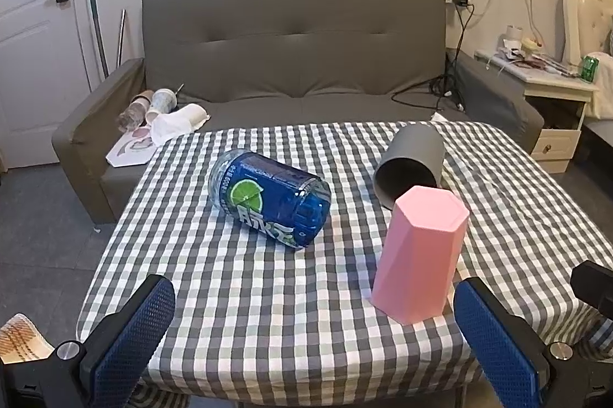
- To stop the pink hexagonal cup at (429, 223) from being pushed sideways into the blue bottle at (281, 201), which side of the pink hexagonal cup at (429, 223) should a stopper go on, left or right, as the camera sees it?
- left
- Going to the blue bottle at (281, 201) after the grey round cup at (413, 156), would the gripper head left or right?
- left
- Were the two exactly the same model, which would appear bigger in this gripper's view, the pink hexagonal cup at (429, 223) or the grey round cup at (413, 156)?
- the pink hexagonal cup
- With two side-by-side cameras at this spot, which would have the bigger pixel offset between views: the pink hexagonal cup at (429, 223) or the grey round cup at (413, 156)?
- the pink hexagonal cup
